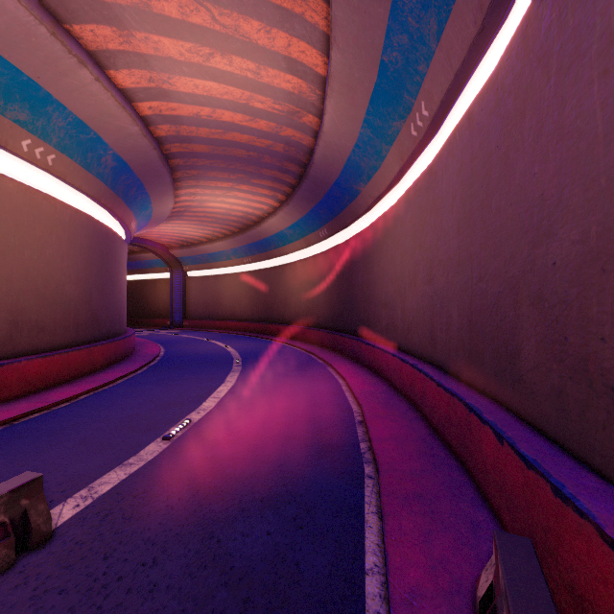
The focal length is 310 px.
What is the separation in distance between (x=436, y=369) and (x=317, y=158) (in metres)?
12.4

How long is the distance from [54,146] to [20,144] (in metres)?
1.28

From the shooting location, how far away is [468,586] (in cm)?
338

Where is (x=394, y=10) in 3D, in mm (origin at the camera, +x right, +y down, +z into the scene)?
(2107, -7125, 7367)

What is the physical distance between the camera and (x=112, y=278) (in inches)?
709

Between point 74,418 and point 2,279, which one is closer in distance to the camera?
point 74,418

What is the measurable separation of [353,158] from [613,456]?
1436 centimetres

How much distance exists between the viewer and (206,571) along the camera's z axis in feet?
12.3

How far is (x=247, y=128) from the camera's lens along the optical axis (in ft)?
49.9

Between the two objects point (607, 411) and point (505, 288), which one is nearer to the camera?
point (607, 411)

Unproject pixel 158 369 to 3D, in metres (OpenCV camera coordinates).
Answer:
(-7.59, 3.22, 15.73)

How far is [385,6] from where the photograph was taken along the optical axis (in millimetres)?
7402

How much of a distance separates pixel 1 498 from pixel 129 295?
54143mm

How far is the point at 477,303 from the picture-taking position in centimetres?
661

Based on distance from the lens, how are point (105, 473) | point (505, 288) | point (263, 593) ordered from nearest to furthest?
point (263, 593)
point (505, 288)
point (105, 473)

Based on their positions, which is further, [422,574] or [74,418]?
[74,418]

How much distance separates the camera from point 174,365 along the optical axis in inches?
670

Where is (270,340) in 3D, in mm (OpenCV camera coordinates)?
(-3592, 3219, 29859)

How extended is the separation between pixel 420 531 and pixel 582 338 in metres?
3.24

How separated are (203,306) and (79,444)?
38.4 meters

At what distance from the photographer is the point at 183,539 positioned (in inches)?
167

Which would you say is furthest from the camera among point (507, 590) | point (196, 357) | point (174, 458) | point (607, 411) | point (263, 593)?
point (196, 357)

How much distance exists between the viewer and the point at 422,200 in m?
10.4
